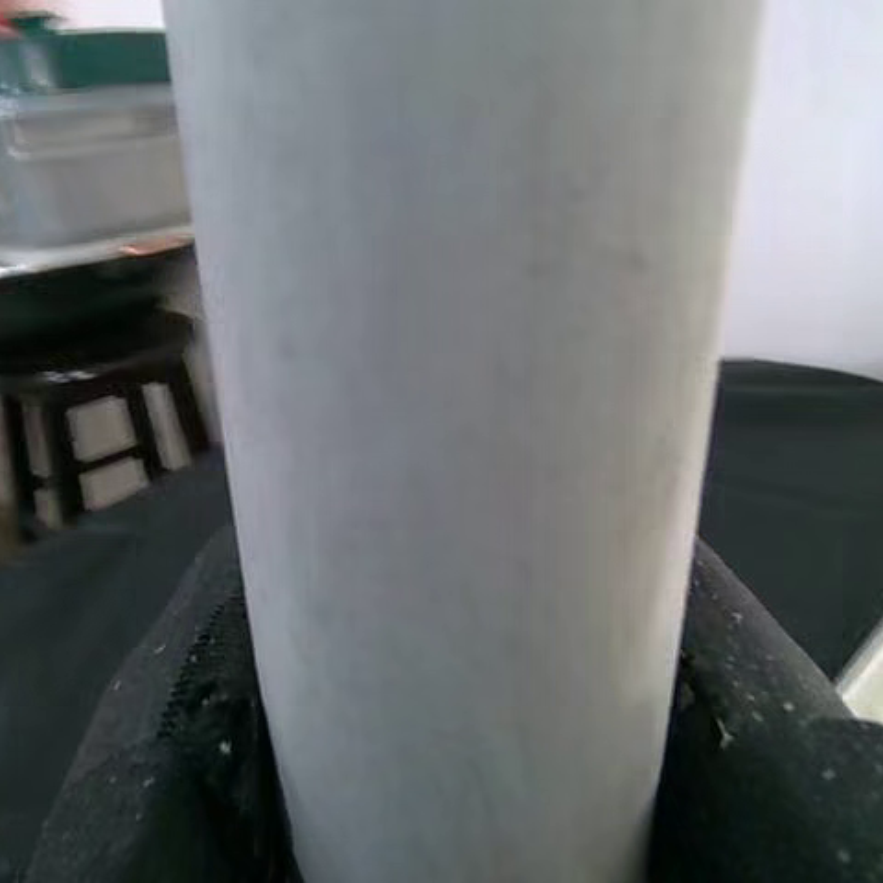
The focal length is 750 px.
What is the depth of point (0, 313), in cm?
83.8
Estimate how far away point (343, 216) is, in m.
0.047
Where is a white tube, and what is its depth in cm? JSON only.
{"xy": [466, 422], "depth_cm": 5.2}
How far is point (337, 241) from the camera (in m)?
0.048
